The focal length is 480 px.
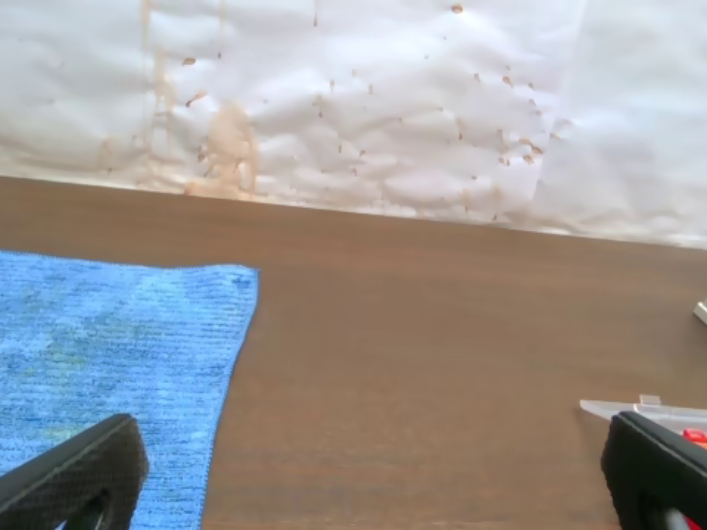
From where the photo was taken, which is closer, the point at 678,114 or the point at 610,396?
the point at 610,396

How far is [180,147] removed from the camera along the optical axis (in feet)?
1.930

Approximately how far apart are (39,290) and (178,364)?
0.506ft

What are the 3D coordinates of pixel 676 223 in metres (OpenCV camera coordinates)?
(0.454, -0.059, 0.656)

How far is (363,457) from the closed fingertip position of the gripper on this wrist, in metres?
0.219

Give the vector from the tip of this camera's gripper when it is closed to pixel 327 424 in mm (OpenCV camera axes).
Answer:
(-19, 70, 220)

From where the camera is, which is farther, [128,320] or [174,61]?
[174,61]

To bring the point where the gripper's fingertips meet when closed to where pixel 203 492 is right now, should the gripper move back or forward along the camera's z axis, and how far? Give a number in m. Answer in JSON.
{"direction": "forward", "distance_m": 0.164}

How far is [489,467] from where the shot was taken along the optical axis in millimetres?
302

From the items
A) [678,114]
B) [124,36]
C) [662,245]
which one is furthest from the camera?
[662,245]

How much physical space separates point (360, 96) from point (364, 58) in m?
0.042

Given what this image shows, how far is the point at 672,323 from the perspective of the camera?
0.482 meters

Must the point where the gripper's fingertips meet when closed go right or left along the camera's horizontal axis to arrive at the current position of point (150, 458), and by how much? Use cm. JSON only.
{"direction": "left", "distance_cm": 11.8}

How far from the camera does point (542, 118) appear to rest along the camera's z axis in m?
0.584

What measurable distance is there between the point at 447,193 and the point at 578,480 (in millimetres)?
399

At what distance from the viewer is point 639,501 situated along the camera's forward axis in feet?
0.258

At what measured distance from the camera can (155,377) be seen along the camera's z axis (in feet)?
1.077

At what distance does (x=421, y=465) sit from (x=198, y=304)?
226 mm

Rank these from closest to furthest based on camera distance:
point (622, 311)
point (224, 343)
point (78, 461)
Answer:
point (78, 461), point (224, 343), point (622, 311)

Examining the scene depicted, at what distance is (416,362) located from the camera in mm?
382

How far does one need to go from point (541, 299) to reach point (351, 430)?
276 millimetres

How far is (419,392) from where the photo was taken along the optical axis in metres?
0.353

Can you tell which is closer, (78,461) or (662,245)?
(78,461)

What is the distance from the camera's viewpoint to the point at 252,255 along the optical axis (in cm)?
49.9

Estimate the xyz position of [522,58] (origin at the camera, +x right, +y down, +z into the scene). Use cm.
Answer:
(19.7, -24.2, 55.3)

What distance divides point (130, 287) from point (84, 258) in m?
0.077

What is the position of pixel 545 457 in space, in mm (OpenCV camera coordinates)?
(128, 128, 314)
